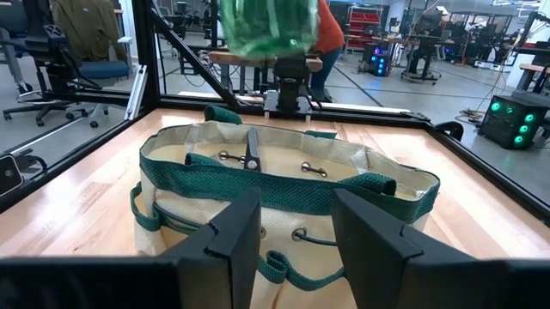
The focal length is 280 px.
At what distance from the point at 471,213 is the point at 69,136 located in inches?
113.71

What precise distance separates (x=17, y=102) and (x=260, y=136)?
379.2 centimetres

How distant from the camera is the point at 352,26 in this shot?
4.813 metres

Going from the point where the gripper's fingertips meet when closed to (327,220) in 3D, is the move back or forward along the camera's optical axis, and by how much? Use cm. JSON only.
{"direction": "forward", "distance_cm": 6.2}

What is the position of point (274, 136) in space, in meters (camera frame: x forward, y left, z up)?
(0.247, -0.001, 0.016)

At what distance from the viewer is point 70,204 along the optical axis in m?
0.356

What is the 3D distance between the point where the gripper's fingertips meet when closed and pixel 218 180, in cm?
7.2

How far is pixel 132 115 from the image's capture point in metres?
0.645

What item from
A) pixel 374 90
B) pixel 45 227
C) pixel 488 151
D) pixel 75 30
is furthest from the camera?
pixel 374 90

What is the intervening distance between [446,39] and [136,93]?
535.5 cm

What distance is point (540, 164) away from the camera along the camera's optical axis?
2.565 metres

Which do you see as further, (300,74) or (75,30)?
(75,30)

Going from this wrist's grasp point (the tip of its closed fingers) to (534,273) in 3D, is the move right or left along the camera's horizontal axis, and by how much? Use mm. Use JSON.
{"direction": "right", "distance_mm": 22}

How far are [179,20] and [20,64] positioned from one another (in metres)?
3.037

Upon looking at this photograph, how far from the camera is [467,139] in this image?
9.886 feet

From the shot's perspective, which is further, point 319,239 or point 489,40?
point 489,40

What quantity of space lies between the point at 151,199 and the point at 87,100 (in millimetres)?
732

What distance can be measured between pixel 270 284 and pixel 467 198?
0.405 meters

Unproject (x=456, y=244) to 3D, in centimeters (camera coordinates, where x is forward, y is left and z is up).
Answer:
(33.8, -22.4, -11.1)

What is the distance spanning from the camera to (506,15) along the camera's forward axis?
4.242 metres

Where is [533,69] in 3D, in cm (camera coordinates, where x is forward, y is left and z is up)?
(286.9, -268.6, 87.6)

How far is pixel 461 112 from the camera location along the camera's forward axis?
3403 mm

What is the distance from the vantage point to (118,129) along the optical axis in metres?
0.583

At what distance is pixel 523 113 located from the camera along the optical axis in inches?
105.59

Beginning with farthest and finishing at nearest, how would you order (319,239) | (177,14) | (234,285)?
(177,14), (319,239), (234,285)

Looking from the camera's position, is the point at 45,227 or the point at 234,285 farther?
the point at 45,227

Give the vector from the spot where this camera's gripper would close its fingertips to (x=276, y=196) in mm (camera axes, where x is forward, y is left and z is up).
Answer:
(61, 9, -7)
